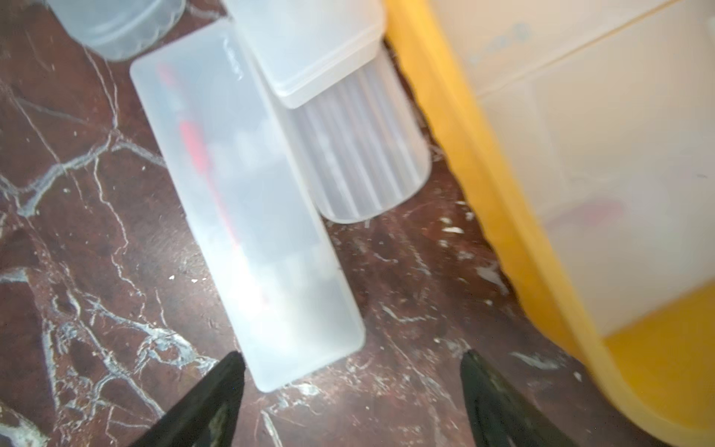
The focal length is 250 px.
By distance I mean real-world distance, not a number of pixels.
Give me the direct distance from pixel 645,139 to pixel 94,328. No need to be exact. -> Around 14 inches
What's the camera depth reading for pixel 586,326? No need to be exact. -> Around 4 inches
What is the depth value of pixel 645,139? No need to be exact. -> Around 6 inches
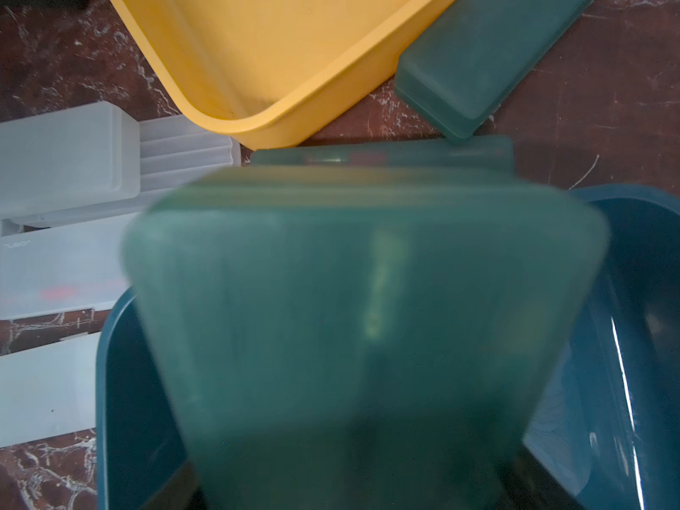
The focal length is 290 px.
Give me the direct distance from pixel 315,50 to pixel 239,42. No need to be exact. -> Around 3 inches
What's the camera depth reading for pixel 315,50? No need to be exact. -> Around 10 inches
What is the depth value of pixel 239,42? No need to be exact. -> Around 11 inches
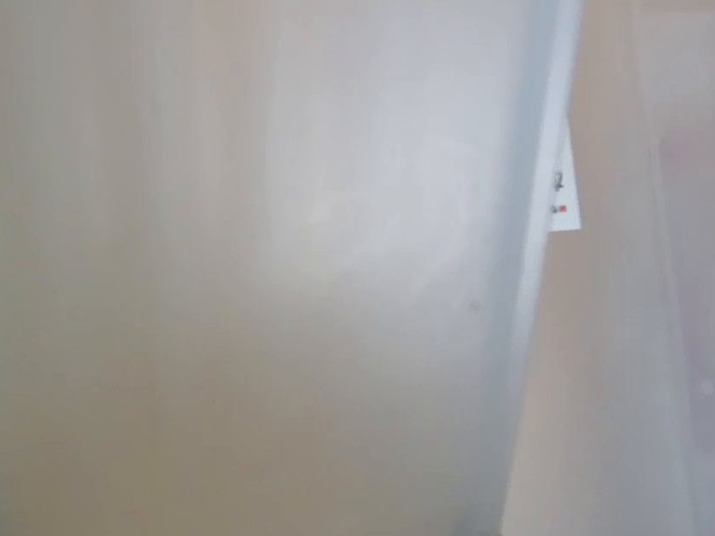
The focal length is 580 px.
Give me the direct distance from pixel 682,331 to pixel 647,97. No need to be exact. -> Around 2 inches
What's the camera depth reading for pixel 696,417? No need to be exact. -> Around 6 inches
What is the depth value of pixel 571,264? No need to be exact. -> Around 6 inches
